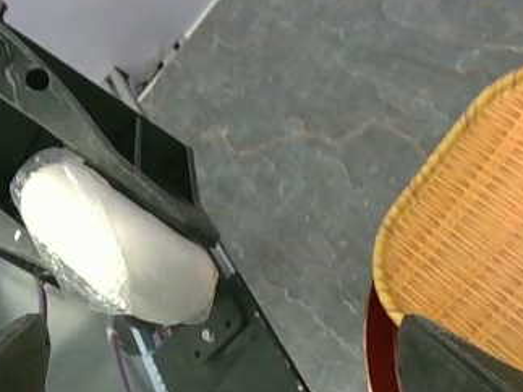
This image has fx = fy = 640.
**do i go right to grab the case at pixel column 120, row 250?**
No

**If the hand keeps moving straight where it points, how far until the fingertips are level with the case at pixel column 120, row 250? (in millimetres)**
About 25 mm along the axis.

